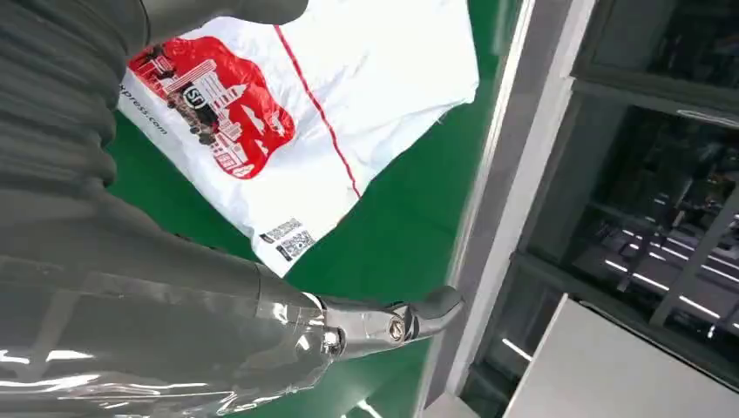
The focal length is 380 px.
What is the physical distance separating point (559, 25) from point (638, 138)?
0.944 meters

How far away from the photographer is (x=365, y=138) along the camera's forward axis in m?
0.392

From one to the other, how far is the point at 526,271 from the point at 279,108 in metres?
3.053

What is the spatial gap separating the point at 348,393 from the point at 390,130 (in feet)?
1.795

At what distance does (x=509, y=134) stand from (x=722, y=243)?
139.3cm

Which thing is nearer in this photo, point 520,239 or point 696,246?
point 696,246

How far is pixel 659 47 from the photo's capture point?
220.8 centimetres

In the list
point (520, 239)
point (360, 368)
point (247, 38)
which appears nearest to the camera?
point (247, 38)

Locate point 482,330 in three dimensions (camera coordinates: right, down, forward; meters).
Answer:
(0.995, 1.058, 3.343)

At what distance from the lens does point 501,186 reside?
2528mm

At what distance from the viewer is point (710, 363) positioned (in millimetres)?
2191

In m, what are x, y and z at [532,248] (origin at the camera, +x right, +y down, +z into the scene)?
(1.298, 0.296, 3.004)

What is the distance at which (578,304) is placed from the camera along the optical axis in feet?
8.592

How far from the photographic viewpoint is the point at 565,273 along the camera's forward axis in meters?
2.800

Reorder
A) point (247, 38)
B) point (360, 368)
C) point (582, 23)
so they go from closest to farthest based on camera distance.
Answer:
1. point (247, 38)
2. point (360, 368)
3. point (582, 23)

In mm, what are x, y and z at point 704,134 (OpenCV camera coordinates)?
(1958, -453, 2187)

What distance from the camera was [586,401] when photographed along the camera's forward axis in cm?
260.8

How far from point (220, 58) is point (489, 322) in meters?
3.471

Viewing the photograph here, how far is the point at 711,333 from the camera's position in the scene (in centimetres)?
228.6

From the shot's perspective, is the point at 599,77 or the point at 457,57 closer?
the point at 457,57

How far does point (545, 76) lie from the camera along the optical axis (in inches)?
89.46

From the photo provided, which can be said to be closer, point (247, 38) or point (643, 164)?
point (247, 38)

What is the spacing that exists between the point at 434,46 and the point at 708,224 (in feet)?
8.856
